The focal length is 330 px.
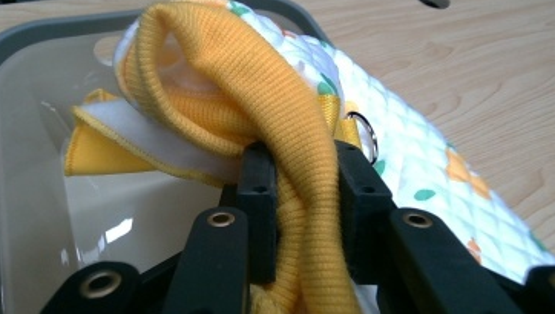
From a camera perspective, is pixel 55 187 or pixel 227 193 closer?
pixel 227 193

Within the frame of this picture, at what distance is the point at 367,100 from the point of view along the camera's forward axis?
5.63 inches

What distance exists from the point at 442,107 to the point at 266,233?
0.306m

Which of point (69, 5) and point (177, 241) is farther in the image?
point (69, 5)

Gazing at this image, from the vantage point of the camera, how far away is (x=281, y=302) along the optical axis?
0.081 metres

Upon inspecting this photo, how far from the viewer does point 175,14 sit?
8.4 centimetres

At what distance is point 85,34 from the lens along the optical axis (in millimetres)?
188

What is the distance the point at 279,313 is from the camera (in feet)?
0.255

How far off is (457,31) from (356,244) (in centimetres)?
41.6

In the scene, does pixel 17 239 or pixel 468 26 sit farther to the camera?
pixel 468 26

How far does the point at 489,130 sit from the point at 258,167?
1.037ft

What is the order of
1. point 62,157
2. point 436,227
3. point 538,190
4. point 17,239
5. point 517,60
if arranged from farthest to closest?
point 517,60 > point 538,190 > point 62,157 > point 17,239 > point 436,227

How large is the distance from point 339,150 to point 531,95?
373 mm

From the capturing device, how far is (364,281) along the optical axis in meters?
0.080

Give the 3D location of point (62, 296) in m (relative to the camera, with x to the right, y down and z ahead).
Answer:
(-0.035, 0.023, 0.054)

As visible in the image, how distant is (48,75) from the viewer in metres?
0.195

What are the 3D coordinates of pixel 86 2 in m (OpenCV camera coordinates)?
(-0.185, -0.150, 0.311)

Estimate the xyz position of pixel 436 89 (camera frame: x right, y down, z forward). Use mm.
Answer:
(161, -69, 341)

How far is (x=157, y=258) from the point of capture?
209 mm

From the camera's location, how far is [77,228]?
0.208 metres

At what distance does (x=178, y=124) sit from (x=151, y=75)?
15 mm

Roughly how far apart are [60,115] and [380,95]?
206 millimetres

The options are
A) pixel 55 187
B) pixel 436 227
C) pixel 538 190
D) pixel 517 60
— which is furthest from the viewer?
pixel 517 60
